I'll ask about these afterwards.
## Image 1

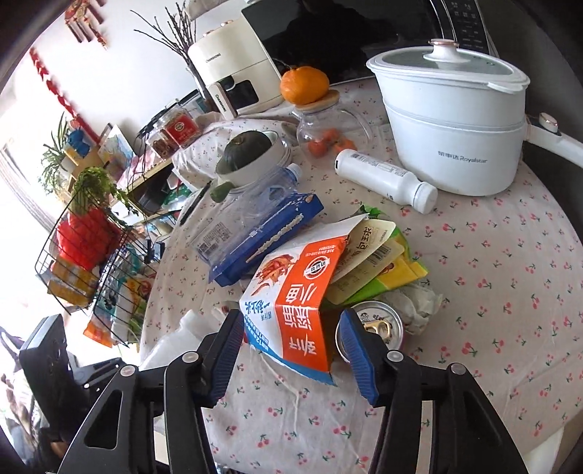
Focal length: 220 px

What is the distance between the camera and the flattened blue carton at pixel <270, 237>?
28.4 cm
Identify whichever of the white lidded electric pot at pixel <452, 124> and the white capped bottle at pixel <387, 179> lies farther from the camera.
the white capped bottle
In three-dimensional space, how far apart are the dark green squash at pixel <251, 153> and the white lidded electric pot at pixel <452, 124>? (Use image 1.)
33.7 cm
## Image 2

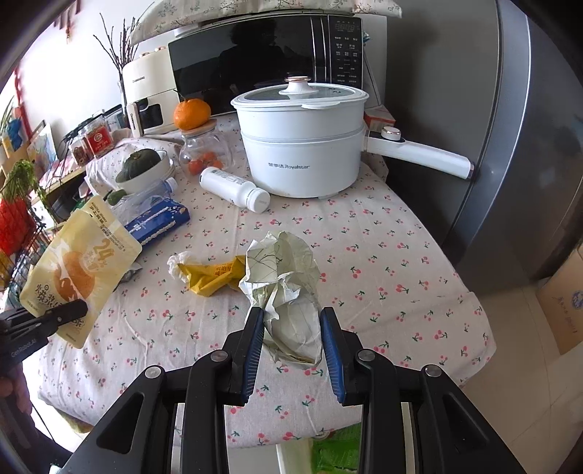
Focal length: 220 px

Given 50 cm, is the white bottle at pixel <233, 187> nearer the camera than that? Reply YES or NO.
YES
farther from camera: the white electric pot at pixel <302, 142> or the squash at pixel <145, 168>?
the squash
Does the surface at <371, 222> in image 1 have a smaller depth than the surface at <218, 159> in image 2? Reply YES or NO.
YES
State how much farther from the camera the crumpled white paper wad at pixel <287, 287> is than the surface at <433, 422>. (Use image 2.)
6.8 cm
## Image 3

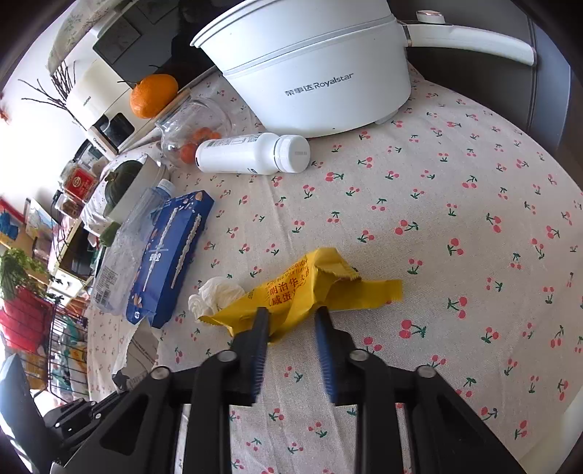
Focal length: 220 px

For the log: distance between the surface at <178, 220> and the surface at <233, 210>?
7.3 cm
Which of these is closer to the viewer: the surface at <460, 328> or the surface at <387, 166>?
the surface at <460, 328>
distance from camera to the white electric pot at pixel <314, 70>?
14.3 cm
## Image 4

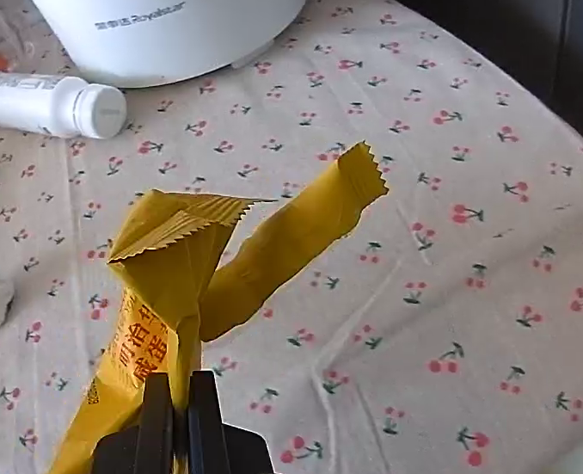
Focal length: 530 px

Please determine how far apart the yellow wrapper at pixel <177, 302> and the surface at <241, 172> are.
21.7 cm
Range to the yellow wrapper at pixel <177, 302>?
11.5 cm
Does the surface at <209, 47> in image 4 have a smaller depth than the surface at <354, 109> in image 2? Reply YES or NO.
NO
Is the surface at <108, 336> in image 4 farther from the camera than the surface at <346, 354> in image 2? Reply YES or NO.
YES
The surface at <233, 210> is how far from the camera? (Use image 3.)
24.7 cm
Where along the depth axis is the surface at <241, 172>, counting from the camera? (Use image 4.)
32.5 cm
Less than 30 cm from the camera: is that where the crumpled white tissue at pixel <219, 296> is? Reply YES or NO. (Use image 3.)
YES
